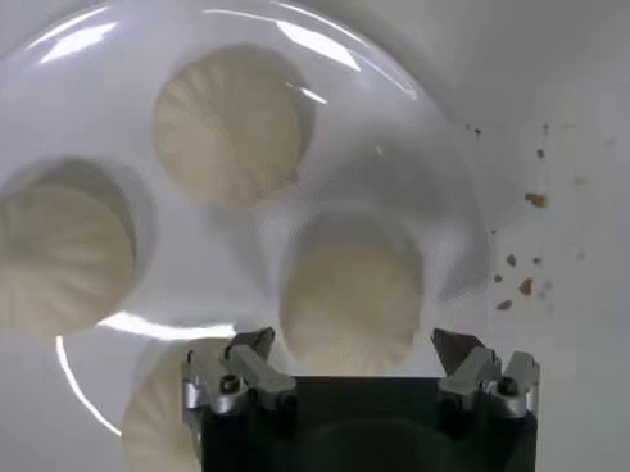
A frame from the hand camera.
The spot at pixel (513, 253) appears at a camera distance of 26 centimetres.
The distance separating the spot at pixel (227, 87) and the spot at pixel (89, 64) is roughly 7 centimetres.
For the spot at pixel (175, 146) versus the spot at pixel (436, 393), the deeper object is the spot at pixel (175, 146).
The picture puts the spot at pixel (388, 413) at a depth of 14 centimetres.
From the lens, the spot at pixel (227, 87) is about 24 centimetres away.
